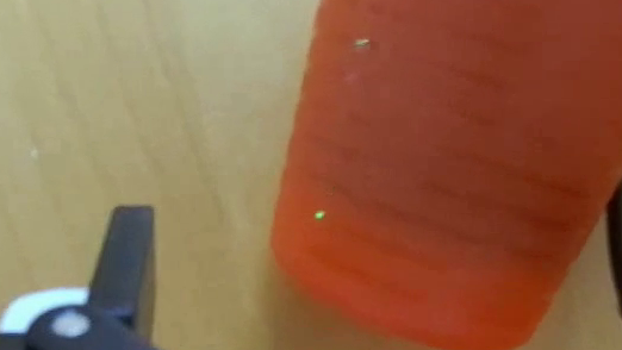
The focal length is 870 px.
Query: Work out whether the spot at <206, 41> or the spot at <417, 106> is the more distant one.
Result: The spot at <206, 41>.
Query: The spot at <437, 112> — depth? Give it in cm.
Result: 16 cm.
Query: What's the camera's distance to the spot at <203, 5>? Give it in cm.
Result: 22 cm.
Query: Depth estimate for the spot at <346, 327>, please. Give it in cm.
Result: 22 cm.
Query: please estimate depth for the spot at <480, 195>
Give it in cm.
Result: 16 cm.
